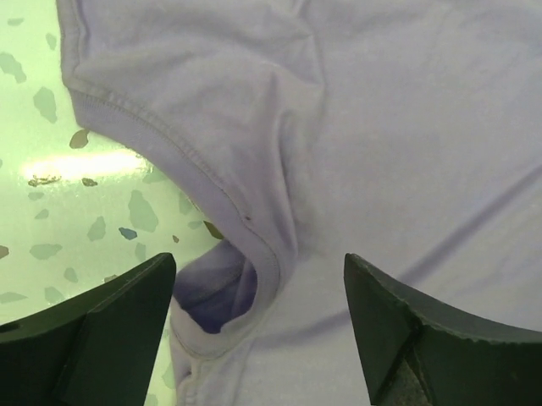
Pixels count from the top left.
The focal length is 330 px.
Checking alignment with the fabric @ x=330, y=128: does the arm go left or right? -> Should be right.
